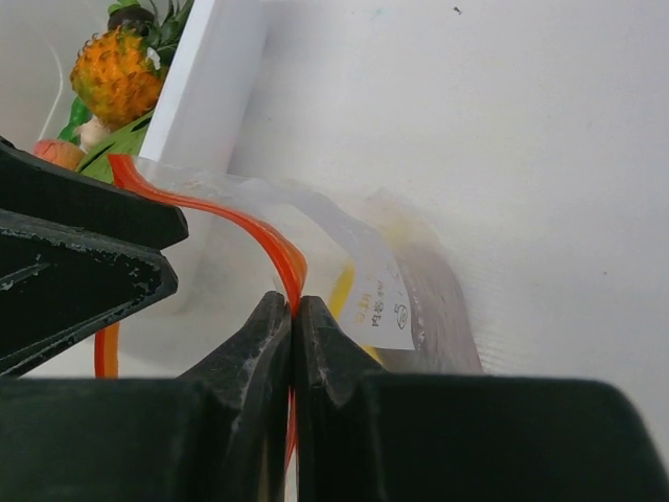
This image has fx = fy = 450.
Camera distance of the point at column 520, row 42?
Estimated at 0.443 meters.
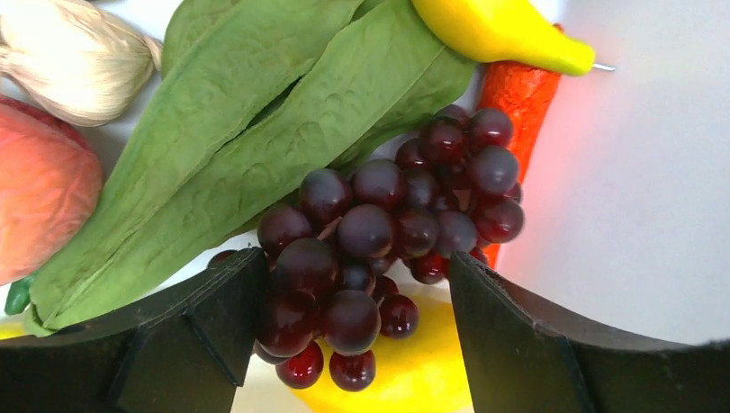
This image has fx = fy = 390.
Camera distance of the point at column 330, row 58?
Estimated at 0.138 meters.
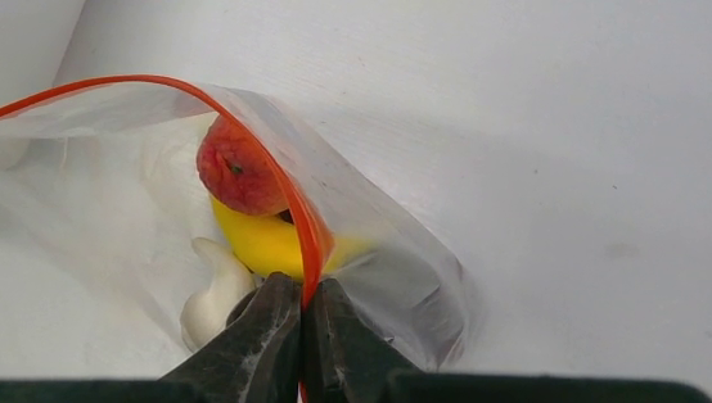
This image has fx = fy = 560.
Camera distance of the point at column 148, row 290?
Estimated at 0.388 meters.
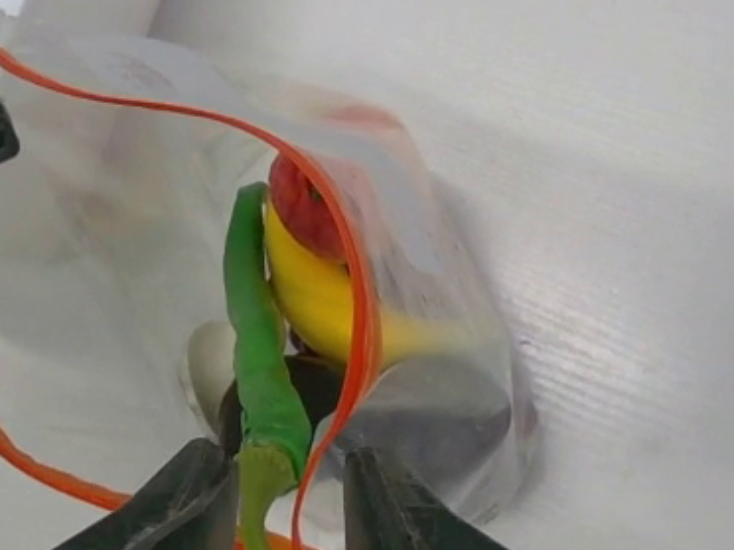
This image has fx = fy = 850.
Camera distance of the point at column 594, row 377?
Estimated at 0.417 meters.
